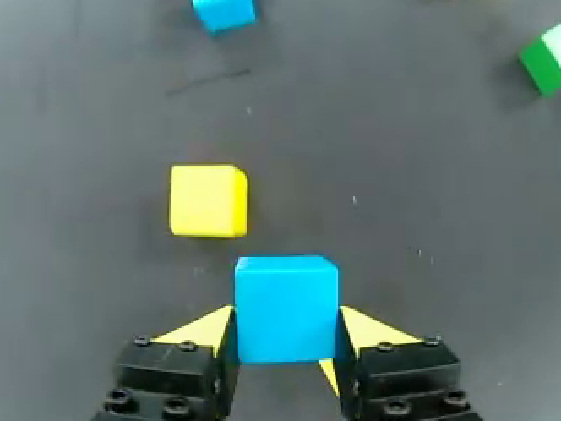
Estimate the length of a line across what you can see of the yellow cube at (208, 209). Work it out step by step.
Real size ~ 3.3 cm
Opposite edges: (208, 164), (208, 237)
Size in the image = 237 - 164 = 73 px
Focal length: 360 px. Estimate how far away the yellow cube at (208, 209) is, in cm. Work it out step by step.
Distance = focal length * real size / size in the image = 360 * 3.3 / 73 = 16.3 cm
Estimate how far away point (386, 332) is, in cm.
8.8
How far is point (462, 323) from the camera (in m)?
0.170
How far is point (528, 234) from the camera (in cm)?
17.1
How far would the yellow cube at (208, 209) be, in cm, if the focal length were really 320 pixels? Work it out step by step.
Distance = focal length * real size / size in the image = 320 * 3.3 / 73 = 14.5 cm
